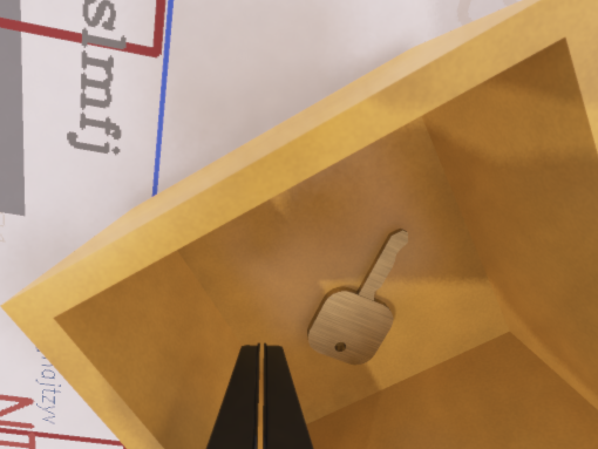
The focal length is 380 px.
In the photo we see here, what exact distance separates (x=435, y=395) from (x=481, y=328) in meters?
0.029

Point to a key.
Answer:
(357, 312)

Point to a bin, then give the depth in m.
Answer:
(468,294), 0.133 m

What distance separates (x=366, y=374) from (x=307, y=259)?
0.051m

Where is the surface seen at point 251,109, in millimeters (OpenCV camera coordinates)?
(-14, -34, 111)

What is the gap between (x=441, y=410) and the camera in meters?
0.123

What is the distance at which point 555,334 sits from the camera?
0.104m

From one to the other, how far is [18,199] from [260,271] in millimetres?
80

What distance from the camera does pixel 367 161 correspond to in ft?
0.380

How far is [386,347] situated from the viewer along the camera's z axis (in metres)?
0.136

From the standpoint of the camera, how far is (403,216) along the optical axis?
0.122m

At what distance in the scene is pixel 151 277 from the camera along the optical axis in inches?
3.72

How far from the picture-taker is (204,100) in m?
0.109

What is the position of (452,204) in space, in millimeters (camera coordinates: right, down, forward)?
(48, -6, 122)

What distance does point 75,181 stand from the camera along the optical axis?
4.42 inches

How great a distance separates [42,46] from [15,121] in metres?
0.023
